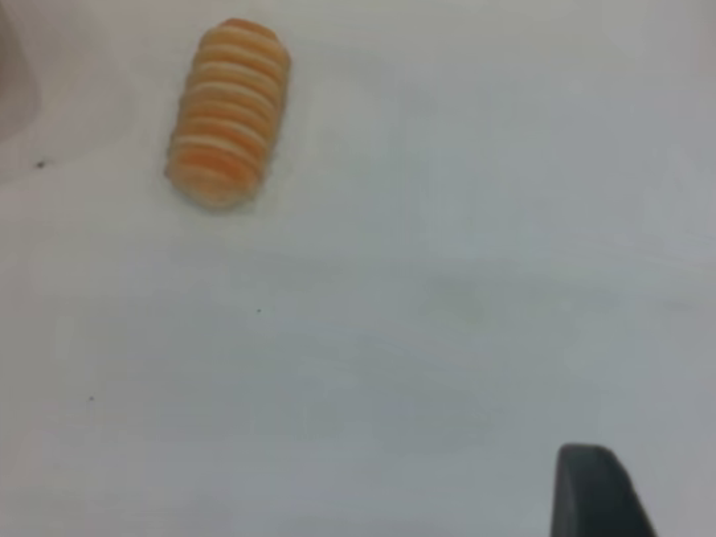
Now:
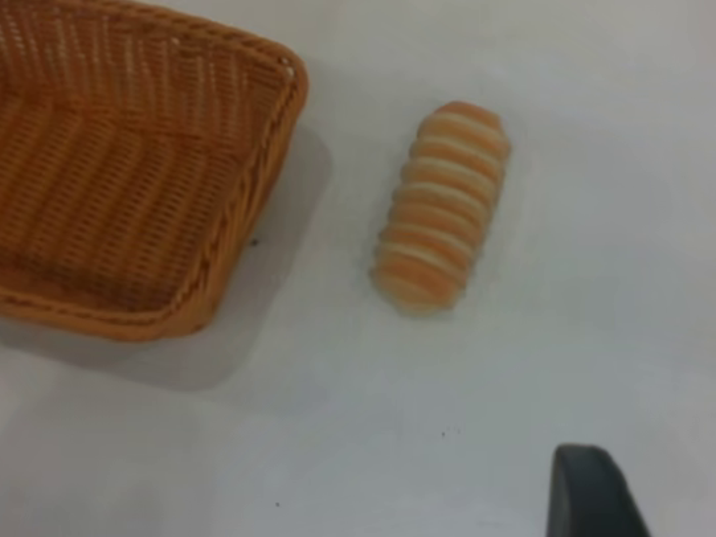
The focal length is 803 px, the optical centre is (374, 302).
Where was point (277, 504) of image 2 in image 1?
[88, 398]
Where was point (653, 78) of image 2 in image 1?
[410, 7]
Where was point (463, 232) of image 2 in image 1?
[254, 123]
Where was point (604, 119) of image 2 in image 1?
[373, 40]
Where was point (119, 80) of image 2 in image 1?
out of view
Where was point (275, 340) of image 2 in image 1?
[72, 248]
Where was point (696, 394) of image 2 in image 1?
[482, 251]
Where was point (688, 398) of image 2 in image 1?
[476, 255]
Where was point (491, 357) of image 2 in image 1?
[295, 241]
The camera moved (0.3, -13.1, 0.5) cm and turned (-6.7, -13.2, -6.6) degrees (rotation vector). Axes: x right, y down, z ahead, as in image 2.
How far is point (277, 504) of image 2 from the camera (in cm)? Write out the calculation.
Match in image 1: (88, 398)
Lens distortion: small
Without the rotation = (88, 398) rotated by (6.7, 13.2, 6.6) degrees = (281, 280)
Shift in y = 280 − 504 = -224 px
Pixels from centre = 280 − 302 = -22 px
Depth = (focal length × move down − pixels from centre × move ahead) ÷ shift = (803 × (-13.1) − (-22) × 0.5) ÷ (-224) = (-10519.3 − (-11)) ÷ (-224) = -10508.3 ÷ (-224) = 46.9 cm
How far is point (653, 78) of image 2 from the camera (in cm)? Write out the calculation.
Match in image 1: (410, 7)
Lens distortion: small
Without the rotation = (410, 7) rotated by (6.7, 13.2, 6.6) degrees = (651, -103)
Shift in y = -103 − 78 = -181 px
Pixels from centre = -103 − 302 = -405 px
Depth = (focal length × move down − pixels from centre × move ahead) ÷ shift = (803 × (-13.1) − (-405) × 0.5) ÷ (-181) = (-10519.3 − (-202.5)) ÷ (-181) = -10316.8 ÷ (-181) = 57.0 cm
